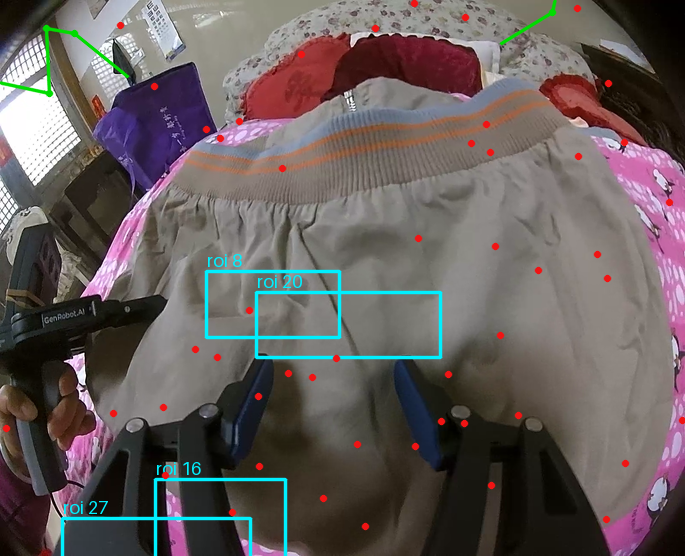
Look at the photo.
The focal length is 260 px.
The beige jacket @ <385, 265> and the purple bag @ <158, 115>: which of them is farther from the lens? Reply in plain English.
Farther: the purple bag
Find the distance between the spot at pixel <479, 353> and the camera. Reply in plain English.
Roughly 0.10 metres.
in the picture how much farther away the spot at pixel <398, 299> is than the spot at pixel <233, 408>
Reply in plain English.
Something like 0.05 metres.
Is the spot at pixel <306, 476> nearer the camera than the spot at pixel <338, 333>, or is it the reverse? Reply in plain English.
The closer one is the spot at pixel <306, 476>.
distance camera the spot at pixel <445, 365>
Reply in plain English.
Depth: 0.11 metres.
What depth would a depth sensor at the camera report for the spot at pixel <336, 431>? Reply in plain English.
It's about 0.10 metres away.
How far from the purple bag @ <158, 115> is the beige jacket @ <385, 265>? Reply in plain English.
That's roughly 0.66 metres.
